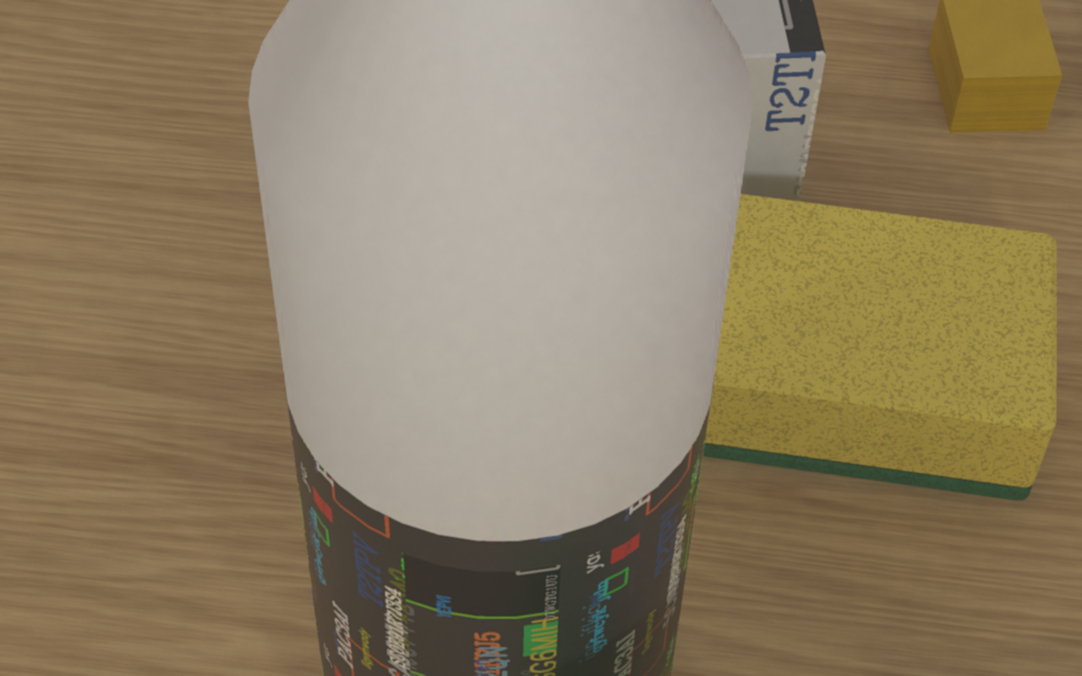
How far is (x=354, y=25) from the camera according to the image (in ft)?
1.054

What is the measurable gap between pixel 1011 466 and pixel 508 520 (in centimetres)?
23.2

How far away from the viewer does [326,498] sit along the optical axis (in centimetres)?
40.6

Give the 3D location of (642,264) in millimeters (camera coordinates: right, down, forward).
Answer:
(17, -12, 335)

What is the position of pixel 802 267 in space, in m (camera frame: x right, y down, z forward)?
(0.076, -0.020, 0.587)

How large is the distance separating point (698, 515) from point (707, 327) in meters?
0.212

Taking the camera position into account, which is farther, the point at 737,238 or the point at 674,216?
the point at 737,238

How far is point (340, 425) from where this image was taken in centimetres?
37.8

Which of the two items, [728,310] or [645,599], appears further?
[728,310]

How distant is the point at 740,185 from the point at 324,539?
0.125 m

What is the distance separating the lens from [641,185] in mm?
328

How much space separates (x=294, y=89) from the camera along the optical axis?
335 mm

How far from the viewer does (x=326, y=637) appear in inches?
18.25

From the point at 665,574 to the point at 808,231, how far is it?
0.622ft

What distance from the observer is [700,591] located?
0.563 m

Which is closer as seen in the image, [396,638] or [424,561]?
[424,561]

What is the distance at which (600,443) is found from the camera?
370 millimetres

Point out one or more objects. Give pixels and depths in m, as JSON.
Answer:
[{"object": "sponge", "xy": [887, 348], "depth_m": 0.569}]
